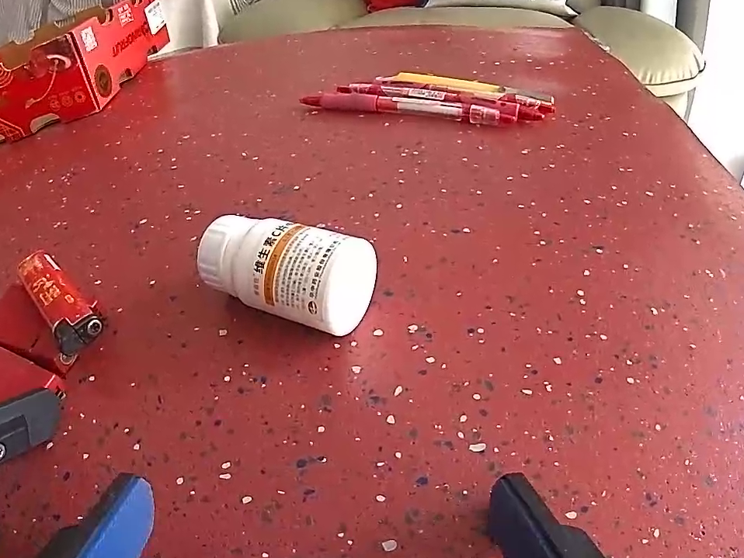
Does the small white bottle at (x=313, y=277) have a width above 60 mm?
No
Relative to the red cardboard carton at (x=71, y=67), tell me if the small white bottle at (x=313, y=277) is right or left in the image.
Right
The red cardboard carton at (x=71, y=67) stays put while the small white bottle at (x=313, y=277) is moved to it. Is that move closer to the camera or farther from the camera?
Farther
Which way, up or down in the image, would the red cardboard carton at (x=71, y=67) have to slide to end up at the small white bottle at (x=313, y=277)?
Down
